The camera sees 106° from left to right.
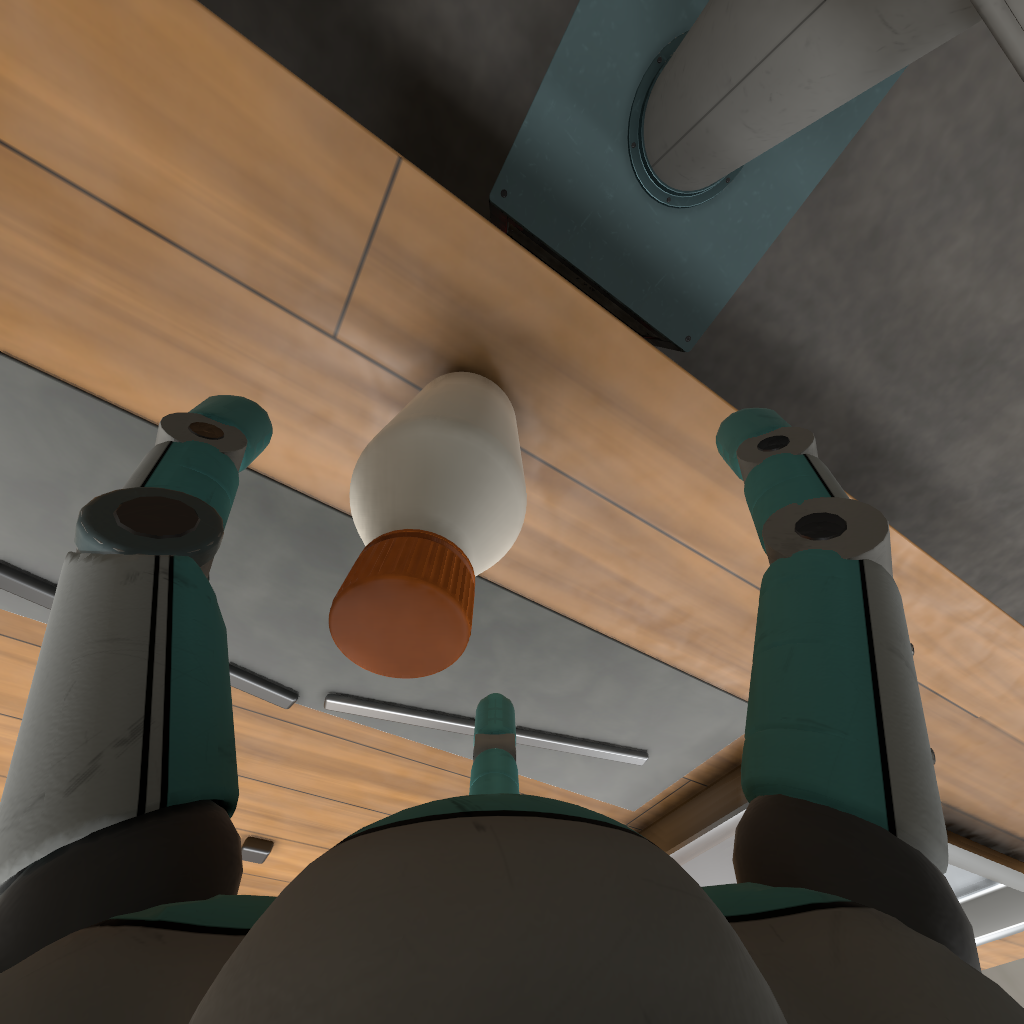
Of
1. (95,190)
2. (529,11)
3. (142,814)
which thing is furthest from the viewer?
(529,11)

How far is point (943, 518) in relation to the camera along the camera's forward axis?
1.305 meters

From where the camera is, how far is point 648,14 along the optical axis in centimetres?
54.1

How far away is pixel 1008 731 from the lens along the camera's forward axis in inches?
16.55

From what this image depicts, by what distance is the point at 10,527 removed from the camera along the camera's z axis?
0.267 meters

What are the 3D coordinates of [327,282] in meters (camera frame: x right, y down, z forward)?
(-0.101, -0.125, 0.207)

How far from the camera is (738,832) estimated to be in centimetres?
5.5

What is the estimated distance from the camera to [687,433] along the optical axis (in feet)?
0.826

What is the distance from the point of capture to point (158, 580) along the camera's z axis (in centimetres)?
6.7

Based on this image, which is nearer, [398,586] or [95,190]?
[398,586]

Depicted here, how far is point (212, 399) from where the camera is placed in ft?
0.409

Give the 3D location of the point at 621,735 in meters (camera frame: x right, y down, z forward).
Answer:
(0.115, 0.235, 0.400)

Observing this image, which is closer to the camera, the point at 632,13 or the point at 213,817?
the point at 213,817

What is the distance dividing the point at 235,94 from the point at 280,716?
17.82 inches

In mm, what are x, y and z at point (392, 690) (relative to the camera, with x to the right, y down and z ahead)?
(-112, 168, 357)

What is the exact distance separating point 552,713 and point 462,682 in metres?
0.100

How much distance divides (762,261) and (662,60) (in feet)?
1.818

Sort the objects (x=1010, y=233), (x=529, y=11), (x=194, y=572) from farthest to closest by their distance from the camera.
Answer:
(x=1010, y=233)
(x=529, y=11)
(x=194, y=572)

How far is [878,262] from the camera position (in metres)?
0.948

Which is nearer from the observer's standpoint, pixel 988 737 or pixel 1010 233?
pixel 988 737

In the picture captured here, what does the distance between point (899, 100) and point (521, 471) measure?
136.9 cm

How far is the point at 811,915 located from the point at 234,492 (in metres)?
0.135

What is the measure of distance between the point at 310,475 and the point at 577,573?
0.208 meters
